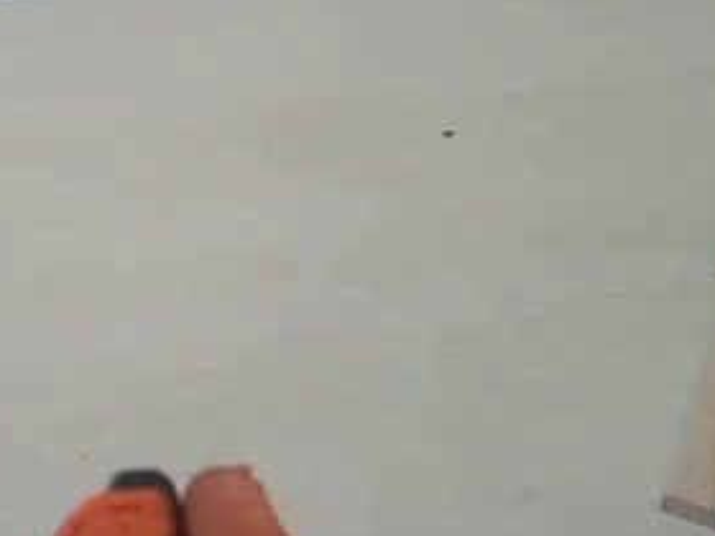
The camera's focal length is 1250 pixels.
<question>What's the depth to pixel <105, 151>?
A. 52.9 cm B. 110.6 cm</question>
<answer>A. 52.9 cm</answer>
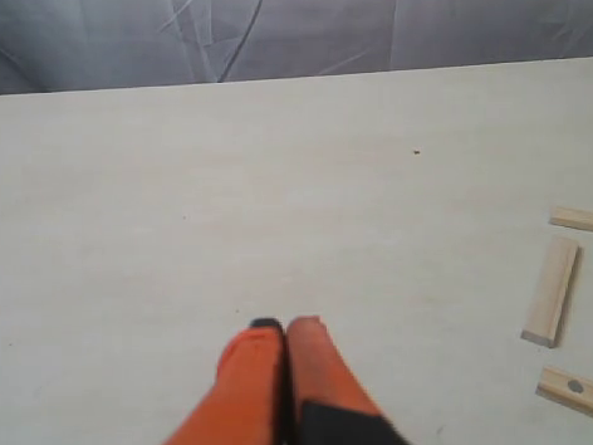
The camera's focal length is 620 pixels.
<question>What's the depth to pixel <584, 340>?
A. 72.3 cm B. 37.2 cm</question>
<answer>B. 37.2 cm</answer>
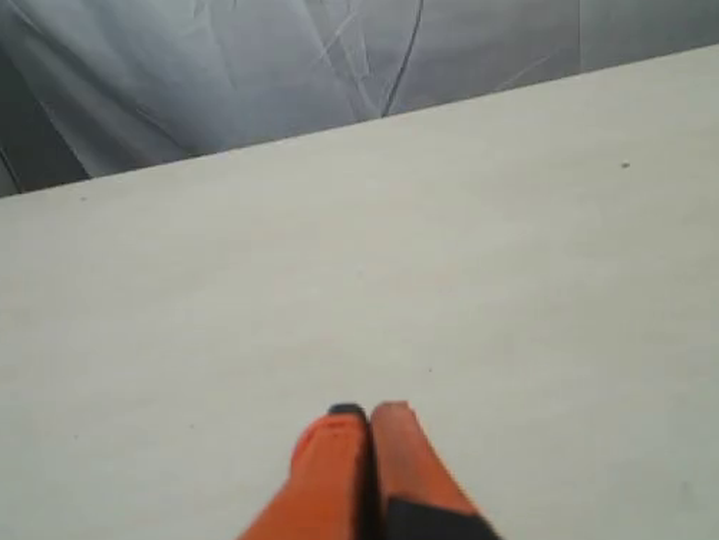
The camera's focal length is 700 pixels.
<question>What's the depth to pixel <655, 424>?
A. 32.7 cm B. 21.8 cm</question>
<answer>A. 32.7 cm</answer>
